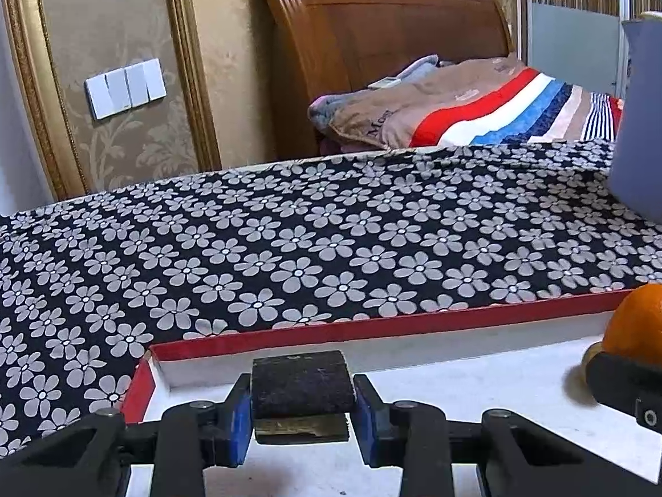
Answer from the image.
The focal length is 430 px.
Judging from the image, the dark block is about 32 mm long.
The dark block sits 134 mm from the camera.
